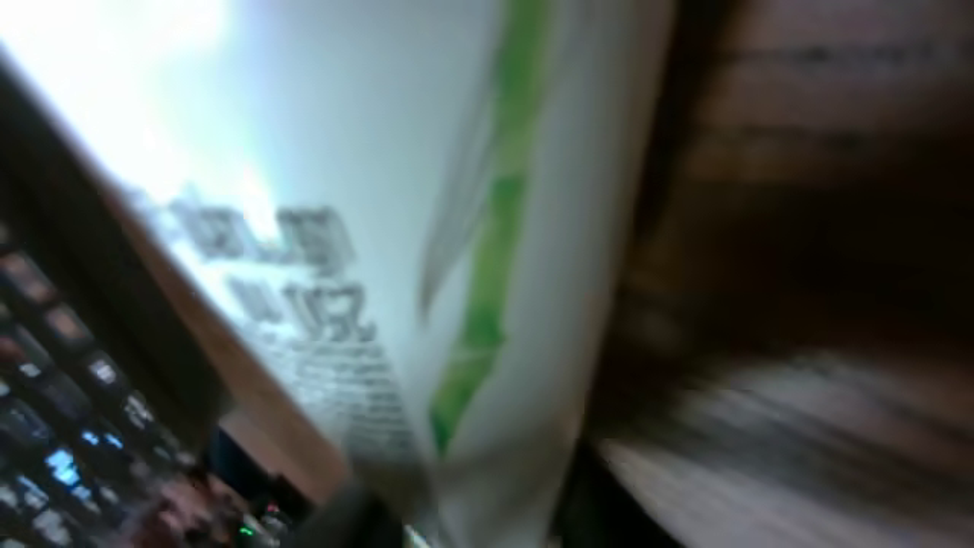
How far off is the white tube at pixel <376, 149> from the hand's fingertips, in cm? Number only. 6.7
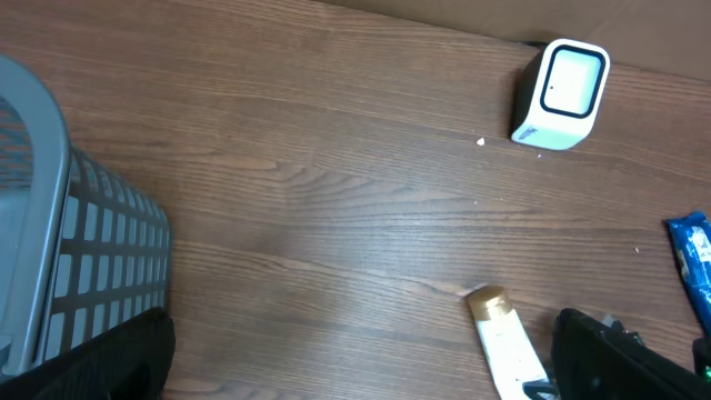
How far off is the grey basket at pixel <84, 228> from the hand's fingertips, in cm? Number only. 23.5
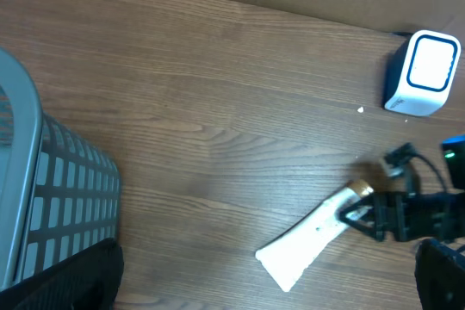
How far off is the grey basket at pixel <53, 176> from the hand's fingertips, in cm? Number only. 23.4
